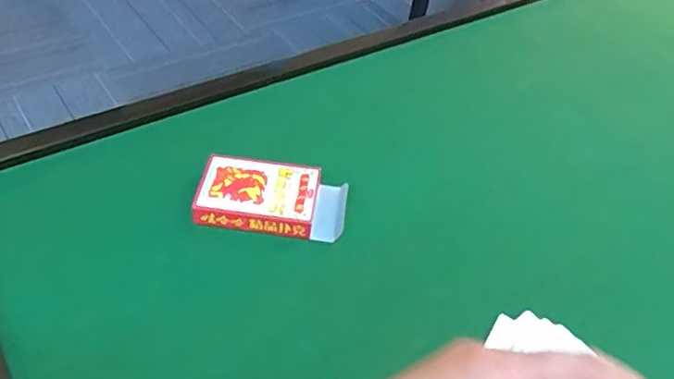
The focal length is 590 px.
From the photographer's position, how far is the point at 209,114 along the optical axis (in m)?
0.545

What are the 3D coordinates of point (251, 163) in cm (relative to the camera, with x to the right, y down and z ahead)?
(-6.9, -2.1, 47.5)

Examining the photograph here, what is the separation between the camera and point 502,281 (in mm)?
498

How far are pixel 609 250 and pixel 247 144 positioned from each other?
32.9cm

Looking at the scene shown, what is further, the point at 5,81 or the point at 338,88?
the point at 5,81

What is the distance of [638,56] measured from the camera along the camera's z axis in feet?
2.215

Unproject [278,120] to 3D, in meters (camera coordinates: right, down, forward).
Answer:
(-0.055, -0.064, 0.544)

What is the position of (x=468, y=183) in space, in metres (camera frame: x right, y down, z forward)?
(0.122, -0.006, 0.541)

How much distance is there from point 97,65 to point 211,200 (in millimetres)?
1485

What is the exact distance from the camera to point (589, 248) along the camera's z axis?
1.673ft

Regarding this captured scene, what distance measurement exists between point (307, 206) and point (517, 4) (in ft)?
1.565

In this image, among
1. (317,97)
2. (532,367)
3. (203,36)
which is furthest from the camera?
(203,36)

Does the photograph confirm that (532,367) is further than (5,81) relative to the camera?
No

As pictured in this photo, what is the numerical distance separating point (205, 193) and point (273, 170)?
5.9 centimetres

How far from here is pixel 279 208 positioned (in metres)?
0.443

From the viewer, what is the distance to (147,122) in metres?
0.522

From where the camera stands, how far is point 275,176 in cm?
46.4

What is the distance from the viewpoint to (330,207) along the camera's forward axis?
1.520ft

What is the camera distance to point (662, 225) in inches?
20.28

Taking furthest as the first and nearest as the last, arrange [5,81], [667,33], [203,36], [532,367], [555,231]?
1. [203,36]
2. [5,81]
3. [667,33]
4. [555,231]
5. [532,367]

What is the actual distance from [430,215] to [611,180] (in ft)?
0.585

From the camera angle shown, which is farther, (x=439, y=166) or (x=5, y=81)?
(x=5, y=81)

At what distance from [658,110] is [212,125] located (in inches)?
17.84
